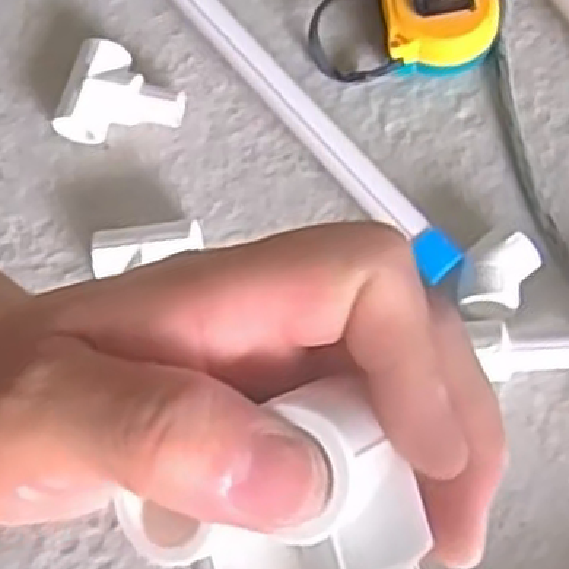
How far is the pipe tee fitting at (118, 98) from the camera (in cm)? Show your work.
Endpoints: (56, 107), (186, 107)
Actual size ≈ 7.2 cm
Size in pixels = 186 - 56 = 130 px
Focal length ≈ 1030 px
Distance = focal length · actual size / size in pixels = 1030 · 7.2 / 130 = 57.0 cm
